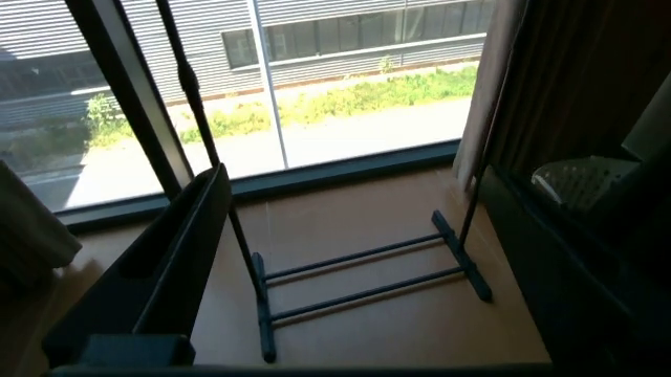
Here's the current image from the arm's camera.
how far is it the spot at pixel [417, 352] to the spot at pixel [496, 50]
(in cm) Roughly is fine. About 103 cm
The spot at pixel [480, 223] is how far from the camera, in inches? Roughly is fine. About 56 in
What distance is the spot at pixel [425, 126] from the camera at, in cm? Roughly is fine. About 164 cm
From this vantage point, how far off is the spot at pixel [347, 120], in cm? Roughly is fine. About 154 cm
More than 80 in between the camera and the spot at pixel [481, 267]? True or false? False
